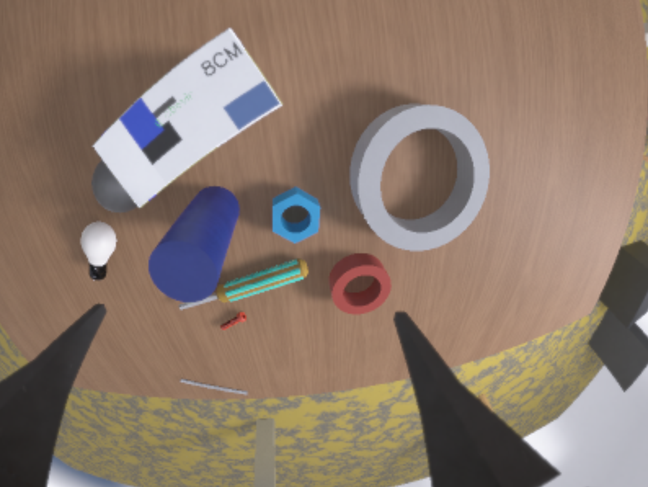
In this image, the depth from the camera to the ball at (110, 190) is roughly 0.136 m.
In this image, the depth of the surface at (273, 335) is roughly 0.264 m.
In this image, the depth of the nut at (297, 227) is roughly 0.204 m.
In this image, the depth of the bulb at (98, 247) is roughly 0.166 m.
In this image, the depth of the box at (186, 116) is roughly 0.095 m.
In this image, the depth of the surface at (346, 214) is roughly 0.215 m.
